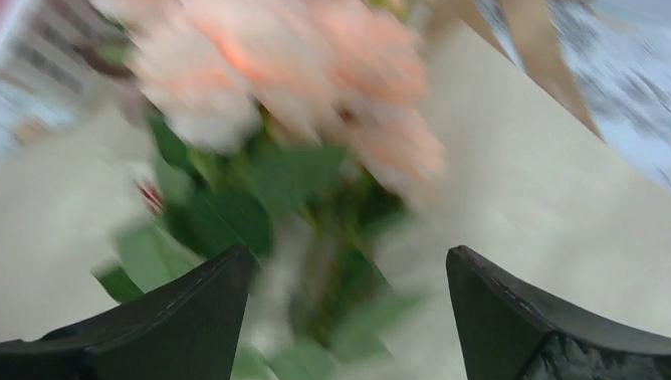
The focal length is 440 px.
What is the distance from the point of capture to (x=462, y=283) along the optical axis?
129 mm

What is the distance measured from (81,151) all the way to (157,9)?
14.7 cm

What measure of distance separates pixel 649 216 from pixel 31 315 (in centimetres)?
35.4

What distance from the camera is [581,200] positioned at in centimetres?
23.7

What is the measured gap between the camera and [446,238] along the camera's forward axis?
24.2 cm

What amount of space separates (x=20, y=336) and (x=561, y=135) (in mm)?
329

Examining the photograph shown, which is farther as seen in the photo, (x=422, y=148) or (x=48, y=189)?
(x=48, y=189)

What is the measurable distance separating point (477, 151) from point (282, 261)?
0.416 feet

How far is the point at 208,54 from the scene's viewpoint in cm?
14.4

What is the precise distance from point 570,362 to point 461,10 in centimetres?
23.5

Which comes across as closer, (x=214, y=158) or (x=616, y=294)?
(x=214, y=158)

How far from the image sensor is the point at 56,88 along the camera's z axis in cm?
23.7

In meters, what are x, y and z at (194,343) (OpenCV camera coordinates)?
(-0.032, 0.035, 0.098)

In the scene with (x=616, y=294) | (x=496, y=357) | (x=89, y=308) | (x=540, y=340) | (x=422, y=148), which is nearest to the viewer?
(x=540, y=340)

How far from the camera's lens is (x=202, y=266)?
12.1 centimetres

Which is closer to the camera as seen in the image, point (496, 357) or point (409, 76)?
point (496, 357)

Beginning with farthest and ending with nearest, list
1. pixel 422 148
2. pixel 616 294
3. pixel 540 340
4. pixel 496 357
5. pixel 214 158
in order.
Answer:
1. pixel 616 294
2. pixel 422 148
3. pixel 214 158
4. pixel 496 357
5. pixel 540 340

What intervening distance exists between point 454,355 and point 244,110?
171 mm

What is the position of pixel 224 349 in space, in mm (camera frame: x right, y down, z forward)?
(-31, 44, 120)

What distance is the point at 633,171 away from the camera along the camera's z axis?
0.24m

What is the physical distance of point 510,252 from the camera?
0.24 m

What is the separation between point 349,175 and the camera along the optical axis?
179mm

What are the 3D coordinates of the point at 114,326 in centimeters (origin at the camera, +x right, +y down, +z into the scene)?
(-4.0, 2.5, 8.0)
